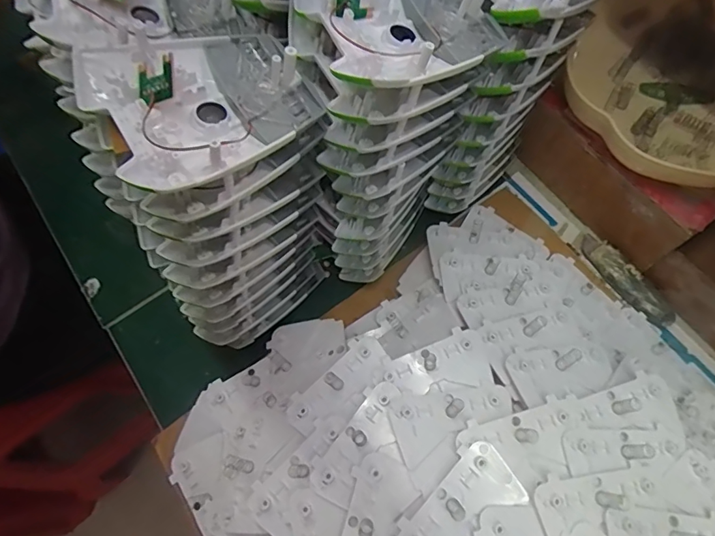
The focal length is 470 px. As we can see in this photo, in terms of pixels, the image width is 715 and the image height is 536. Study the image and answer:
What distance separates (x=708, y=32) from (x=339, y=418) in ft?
1.458

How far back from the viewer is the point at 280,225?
0.319 m

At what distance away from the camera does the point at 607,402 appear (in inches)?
12.41

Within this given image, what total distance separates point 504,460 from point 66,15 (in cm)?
37.6

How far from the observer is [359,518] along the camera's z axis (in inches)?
11.78

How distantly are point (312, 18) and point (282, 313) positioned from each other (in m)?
0.245

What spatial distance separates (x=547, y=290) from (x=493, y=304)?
4.8 centimetres

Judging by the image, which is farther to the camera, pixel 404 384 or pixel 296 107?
pixel 404 384

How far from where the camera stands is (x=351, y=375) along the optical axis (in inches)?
13.74

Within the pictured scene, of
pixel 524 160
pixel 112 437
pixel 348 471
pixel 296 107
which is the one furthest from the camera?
pixel 112 437

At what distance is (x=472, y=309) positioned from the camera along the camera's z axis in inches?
14.56

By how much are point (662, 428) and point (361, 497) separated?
0.678 feet

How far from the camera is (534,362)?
0.334 metres

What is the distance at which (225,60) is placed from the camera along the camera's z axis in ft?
0.916

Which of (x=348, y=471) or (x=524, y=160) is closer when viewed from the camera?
(x=348, y=471)

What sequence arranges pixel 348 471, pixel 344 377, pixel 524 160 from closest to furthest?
pixel 348 471 < pixel 344 377 < pixel 524 160

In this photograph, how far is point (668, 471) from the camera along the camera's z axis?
29.0cm

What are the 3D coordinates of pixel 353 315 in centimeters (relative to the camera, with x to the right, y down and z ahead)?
(-0.2, 4.3, 42.7)

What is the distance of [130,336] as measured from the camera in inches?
18.72

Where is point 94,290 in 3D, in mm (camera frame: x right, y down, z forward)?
(-250, 22, 472)

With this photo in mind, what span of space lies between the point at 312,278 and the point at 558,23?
273mm

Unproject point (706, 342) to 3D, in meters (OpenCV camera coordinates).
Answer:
(0.310, 0.066, 0.398)

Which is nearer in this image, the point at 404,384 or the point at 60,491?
the point at 404,384
